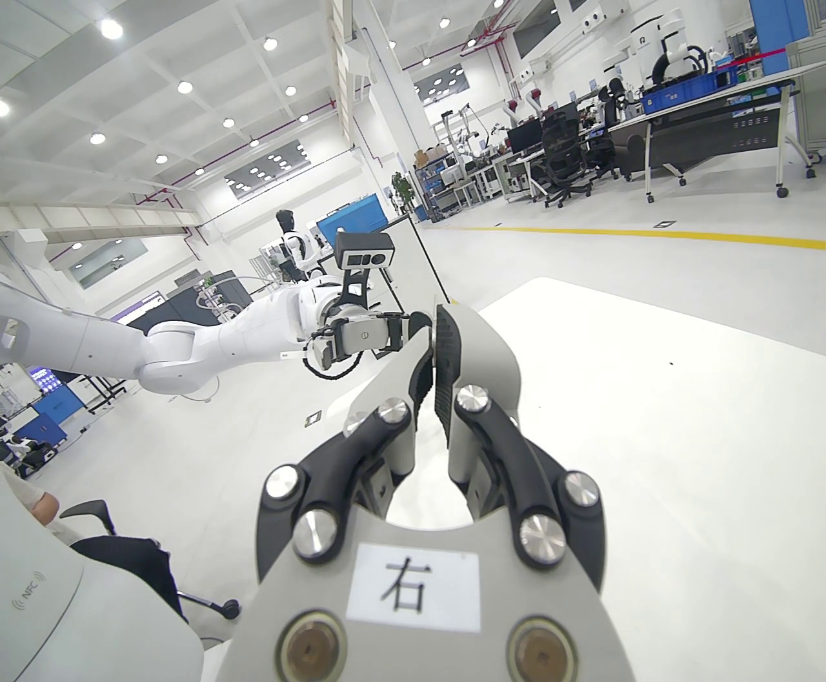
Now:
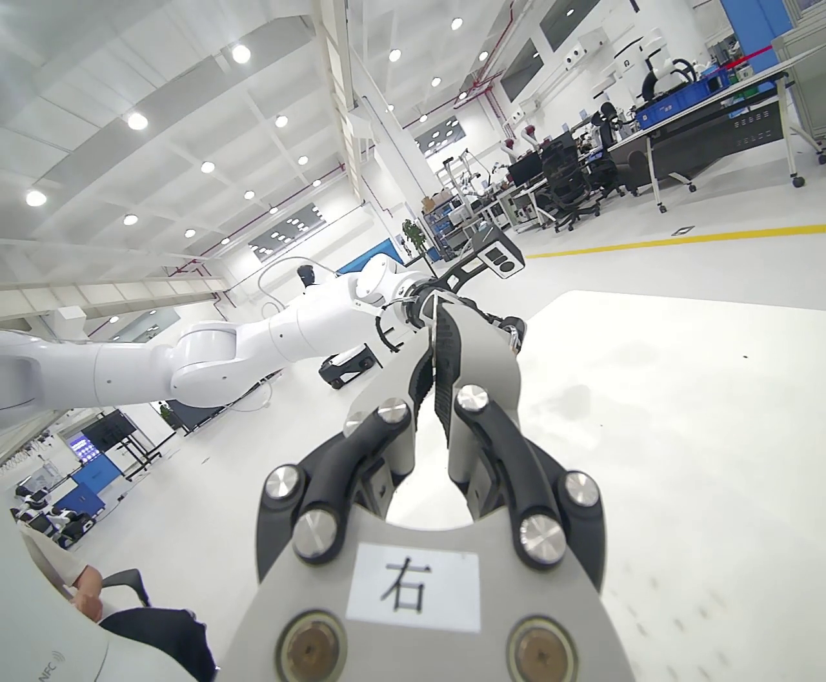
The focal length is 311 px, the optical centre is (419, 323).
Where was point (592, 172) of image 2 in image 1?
[591, 149]
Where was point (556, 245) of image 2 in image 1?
[543, 221]
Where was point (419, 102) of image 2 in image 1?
[423, 42]
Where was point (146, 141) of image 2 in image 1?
[120, 52]
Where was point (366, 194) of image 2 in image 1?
[357, 138]
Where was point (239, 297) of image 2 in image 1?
[211, 234]
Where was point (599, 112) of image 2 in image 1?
[607, 87]
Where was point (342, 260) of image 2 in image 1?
[325, 208]
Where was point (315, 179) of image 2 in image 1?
[303, 114]
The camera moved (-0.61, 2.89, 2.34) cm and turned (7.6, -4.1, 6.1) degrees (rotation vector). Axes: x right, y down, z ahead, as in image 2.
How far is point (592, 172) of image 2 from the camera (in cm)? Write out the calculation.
Match in image 1: (591, 149)
Lens distortion: small
With the camera's turn undone = (591, 149) rotated by (-7.6, 4.1, -6.1) degrees = (591, 177)
Shift in y = 177 - 172 = 5 px, too small to triangulate
Depth ≈ 430.1 cm
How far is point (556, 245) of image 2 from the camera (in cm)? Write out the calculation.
Match in image 1: (543, 221)
Lens distortion: small
With the camera's turn undone = (543, 221) rotated by (-7.6, 4.1, -6.1) degrees = (555, 249)
Shift in y = 249 - 245 = 4 px, too small to triangulate
Depth ≈ 391.2 cm
